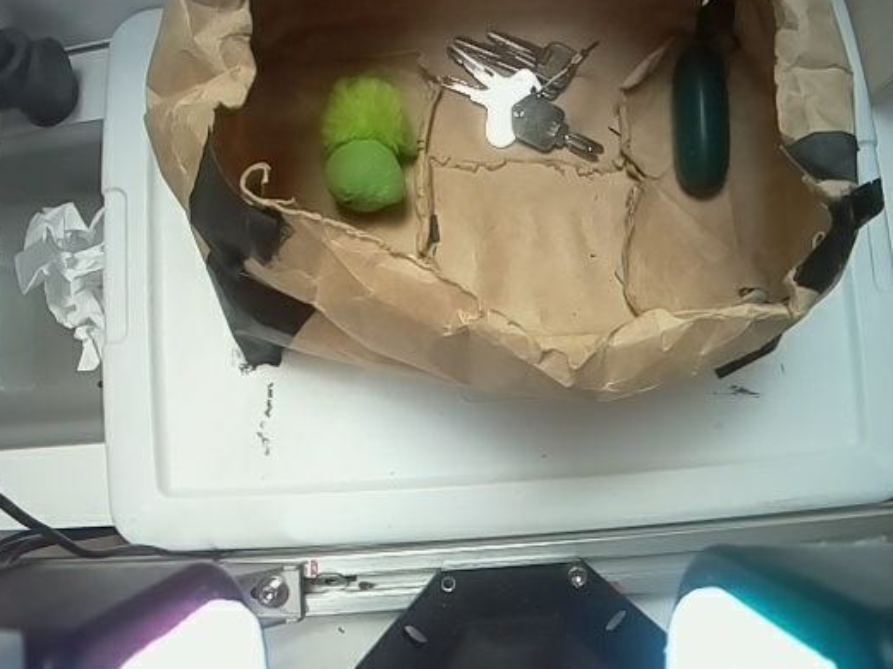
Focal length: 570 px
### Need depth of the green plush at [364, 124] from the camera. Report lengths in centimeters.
25.9 centimeters

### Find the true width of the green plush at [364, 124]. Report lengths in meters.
0.045 meters

